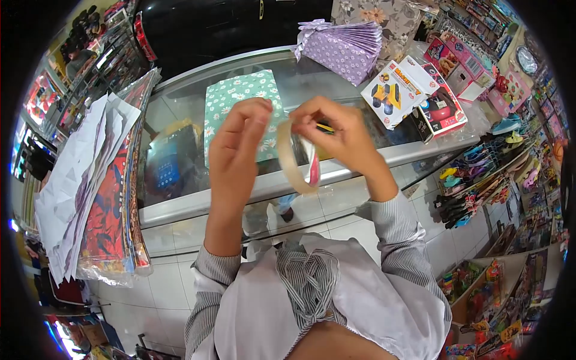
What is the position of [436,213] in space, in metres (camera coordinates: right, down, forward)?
(1.349, 0.255, 1.332)

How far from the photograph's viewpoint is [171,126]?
48.0 cm

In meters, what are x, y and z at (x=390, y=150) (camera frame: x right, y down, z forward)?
(0.173, -0.062, 0.288)

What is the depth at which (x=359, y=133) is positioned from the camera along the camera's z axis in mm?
190

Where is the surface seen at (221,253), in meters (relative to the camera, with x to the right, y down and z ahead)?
(-0.102, 0.098, 0.239)

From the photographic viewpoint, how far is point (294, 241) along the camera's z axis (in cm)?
50.7

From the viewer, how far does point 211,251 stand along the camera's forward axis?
0.234 meters

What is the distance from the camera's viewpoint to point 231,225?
211 mm

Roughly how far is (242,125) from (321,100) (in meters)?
0.086

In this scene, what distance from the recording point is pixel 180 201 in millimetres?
252

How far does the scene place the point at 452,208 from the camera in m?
1.023

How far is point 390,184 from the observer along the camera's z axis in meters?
0.240

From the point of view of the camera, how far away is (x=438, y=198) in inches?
44.27
